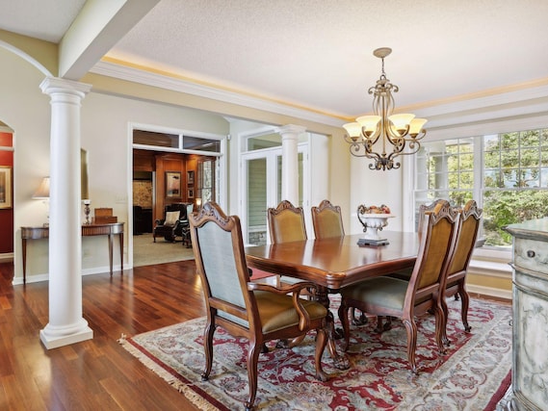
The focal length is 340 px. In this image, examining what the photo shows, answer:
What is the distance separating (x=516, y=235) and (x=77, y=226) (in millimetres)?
2976

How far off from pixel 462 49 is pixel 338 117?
2.43m

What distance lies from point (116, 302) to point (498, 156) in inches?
199

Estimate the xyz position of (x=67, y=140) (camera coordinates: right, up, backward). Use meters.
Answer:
(-1.66, 0.53, -2.68)

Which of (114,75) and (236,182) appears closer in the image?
(114,75)

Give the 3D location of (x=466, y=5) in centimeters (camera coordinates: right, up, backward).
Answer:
(132, 137, -239)

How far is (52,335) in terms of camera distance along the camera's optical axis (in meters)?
2.62

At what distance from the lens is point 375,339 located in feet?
9.35

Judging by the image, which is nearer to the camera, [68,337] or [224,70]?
[68,337]

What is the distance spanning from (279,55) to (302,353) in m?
2.58

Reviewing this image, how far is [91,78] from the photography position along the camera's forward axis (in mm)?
3024

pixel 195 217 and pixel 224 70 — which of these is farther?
pixel 224 70

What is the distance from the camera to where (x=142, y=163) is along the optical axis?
10.7 meters

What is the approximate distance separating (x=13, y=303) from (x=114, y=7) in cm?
346

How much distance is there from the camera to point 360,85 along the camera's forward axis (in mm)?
4059

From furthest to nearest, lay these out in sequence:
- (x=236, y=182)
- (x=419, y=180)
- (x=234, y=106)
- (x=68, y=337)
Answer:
(x=236, y=182) → (x=419, y=180) → (x=234, y=106) → (x=68, y=337)

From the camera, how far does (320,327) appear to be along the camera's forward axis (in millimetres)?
2168

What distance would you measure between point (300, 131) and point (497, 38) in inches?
98.9

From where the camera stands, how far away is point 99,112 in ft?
17.3

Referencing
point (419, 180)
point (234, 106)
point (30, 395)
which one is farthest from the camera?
point (419, 180)

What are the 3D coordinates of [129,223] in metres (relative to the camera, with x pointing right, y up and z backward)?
(-2.39, -0.30, -5.56)

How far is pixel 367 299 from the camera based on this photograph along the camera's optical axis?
8.04ft

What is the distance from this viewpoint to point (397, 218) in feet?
17.6
